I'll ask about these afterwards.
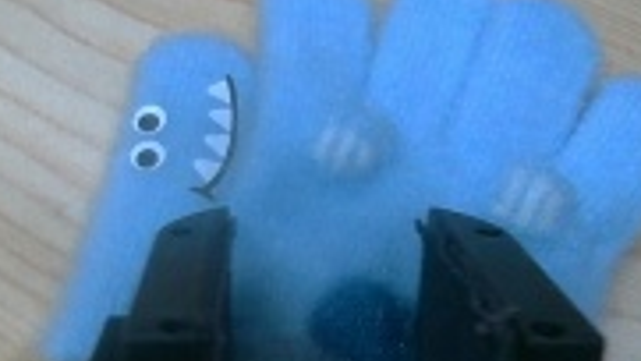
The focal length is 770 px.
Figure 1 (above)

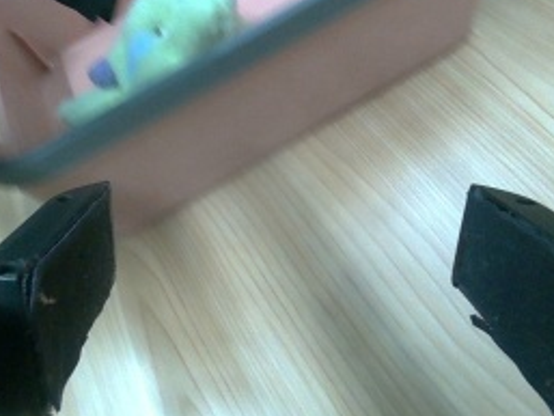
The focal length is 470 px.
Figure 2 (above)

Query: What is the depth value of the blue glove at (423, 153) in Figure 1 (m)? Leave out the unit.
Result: 0.121
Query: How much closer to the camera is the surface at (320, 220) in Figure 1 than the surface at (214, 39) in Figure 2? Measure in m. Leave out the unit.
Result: 0.121
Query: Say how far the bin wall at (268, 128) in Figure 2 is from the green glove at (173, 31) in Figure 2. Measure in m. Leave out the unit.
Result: 0.074
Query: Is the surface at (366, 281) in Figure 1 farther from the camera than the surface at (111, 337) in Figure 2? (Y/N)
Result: N
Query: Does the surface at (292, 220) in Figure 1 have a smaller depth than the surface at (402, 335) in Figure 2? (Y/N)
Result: Y
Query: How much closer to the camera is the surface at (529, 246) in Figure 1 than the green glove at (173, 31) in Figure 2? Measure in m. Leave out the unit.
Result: 0.125
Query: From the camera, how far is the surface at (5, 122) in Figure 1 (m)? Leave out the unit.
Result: 0.129
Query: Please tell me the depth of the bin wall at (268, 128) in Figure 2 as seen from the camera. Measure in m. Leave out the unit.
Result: 0.231
